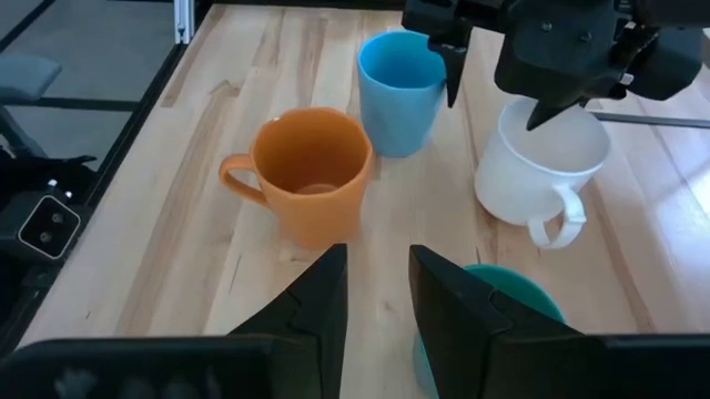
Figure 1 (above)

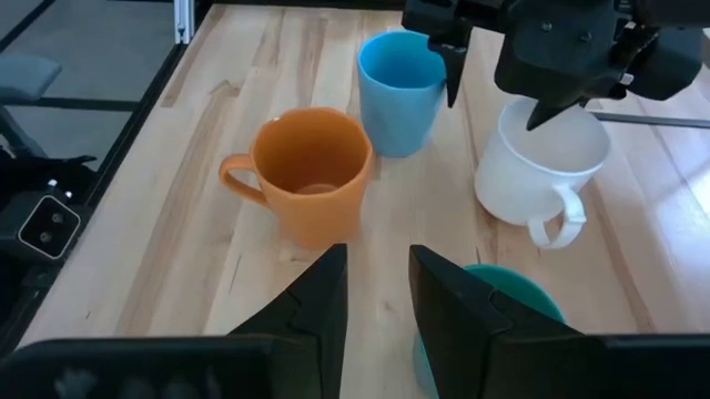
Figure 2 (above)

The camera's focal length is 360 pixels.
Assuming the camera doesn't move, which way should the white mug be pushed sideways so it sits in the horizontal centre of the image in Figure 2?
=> left
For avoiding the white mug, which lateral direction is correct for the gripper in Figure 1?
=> left
